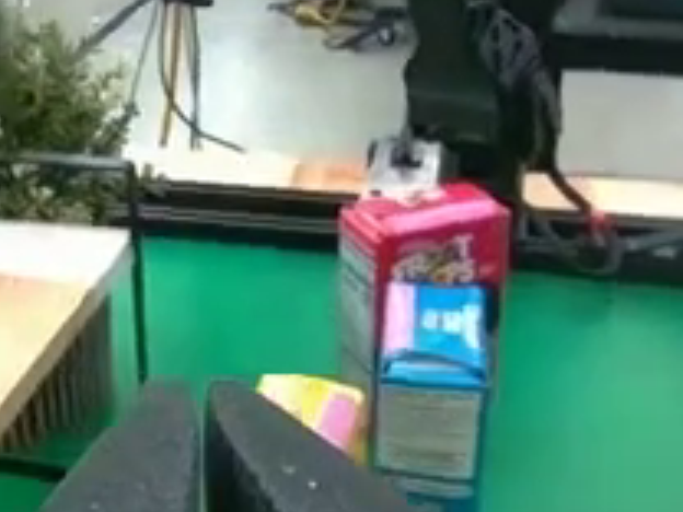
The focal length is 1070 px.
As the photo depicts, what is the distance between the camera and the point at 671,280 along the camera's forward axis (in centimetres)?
74.9

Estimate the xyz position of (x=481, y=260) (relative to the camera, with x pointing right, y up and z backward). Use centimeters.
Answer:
(6.5, -0.2, -55.6)

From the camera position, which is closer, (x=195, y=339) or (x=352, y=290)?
(x=352, y=290)

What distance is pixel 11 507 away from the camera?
51.3cm

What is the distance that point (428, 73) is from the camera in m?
0.673

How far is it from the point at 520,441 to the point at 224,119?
9.342ft

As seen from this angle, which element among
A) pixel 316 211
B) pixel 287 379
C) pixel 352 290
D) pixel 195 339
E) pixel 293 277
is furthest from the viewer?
pixel 316 211

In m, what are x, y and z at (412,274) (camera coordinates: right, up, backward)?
(0.031, -0.009, -0.541)

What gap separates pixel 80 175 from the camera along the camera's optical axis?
49.1 cm

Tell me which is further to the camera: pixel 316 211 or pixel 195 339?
pixel 316 211

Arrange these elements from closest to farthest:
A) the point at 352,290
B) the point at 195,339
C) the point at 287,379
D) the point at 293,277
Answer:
the point at 287,379 < the point at 352,290 < the point at 195,339 < the point at 293,277

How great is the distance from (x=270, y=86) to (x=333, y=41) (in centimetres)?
61.2

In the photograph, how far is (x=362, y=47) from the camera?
4057 millimetres

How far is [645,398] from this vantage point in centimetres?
63.2

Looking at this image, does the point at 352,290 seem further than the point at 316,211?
No

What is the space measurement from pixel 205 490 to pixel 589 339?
0.612 metres

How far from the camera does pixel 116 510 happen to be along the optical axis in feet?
0.243

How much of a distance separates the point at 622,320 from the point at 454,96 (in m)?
0.172

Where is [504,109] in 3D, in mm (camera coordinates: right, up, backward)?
(95, 90, -692)

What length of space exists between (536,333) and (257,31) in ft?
11.994

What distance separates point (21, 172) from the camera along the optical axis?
479 mm

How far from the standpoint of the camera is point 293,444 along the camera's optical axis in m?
0.090

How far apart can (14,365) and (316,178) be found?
0.530 metres
